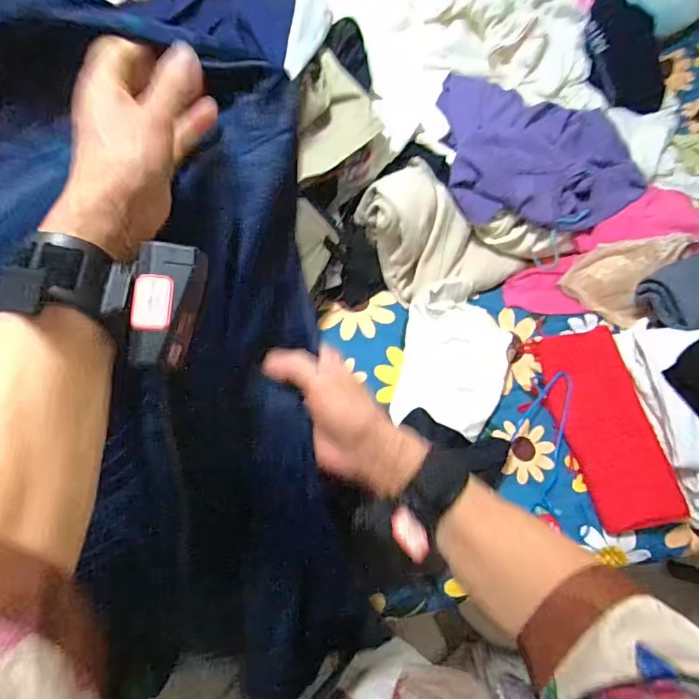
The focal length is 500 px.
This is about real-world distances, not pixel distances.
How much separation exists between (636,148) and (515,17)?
1.229 feet

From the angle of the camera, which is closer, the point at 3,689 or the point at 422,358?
the point at 3,689

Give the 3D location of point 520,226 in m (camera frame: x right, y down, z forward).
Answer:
(0.316, -0.227, 0.931)

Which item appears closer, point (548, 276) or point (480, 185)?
point (480, 185)

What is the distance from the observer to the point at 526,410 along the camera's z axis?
35.86 inches

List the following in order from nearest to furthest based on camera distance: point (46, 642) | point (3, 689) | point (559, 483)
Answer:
point (3, 689)
point (46, 642)
point (559, 483)

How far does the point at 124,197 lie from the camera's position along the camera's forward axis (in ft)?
0.899

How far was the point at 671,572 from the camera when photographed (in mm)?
1270

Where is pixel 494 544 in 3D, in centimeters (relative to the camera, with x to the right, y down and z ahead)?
(10.3, 13.8, 35.7)

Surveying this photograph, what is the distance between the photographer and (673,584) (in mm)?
1271

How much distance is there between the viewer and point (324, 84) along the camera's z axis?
82.8 centimetres

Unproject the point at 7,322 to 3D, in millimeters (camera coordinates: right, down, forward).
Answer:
(-159, -12, 235)

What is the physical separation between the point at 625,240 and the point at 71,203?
37.70 inches

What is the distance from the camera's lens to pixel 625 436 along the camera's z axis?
88.1 centimetres

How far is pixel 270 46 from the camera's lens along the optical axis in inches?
28.67

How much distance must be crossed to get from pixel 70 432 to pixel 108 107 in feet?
0.601

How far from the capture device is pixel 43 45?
34.9 centimetres

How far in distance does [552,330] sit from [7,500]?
0.917 meters

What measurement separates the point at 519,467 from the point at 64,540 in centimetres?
77.8

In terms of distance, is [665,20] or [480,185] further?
[665,20]

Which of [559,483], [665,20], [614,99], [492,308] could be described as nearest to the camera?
[559,483]

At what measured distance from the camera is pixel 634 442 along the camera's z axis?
2.860 feet

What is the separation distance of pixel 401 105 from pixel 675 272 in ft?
1.933
